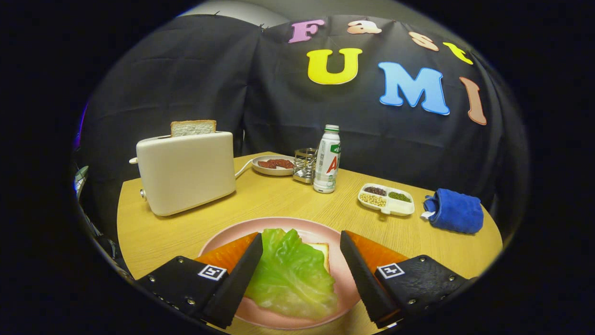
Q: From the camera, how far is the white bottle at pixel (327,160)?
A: 396 millimetres.
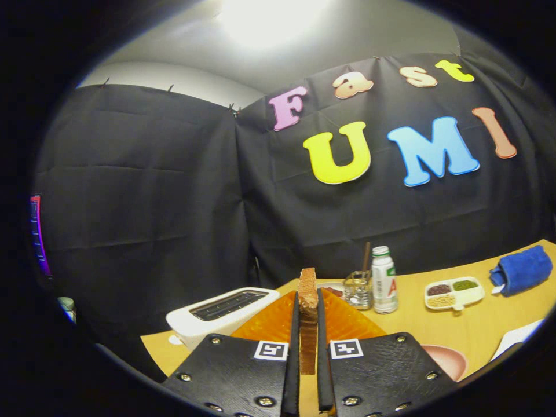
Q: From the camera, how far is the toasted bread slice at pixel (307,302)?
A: 117 millimetres.
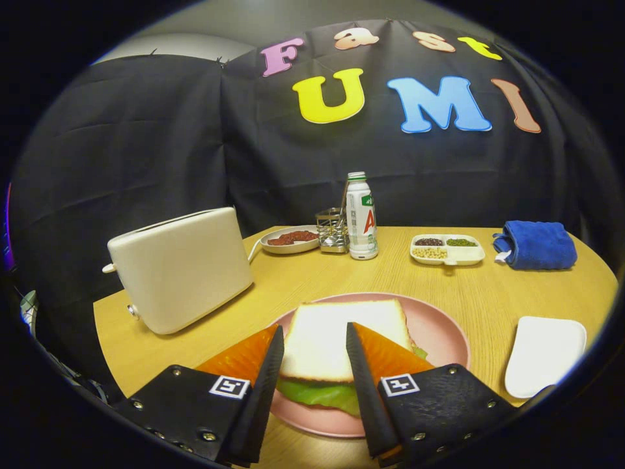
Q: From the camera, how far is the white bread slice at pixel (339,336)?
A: 155 millimetres.
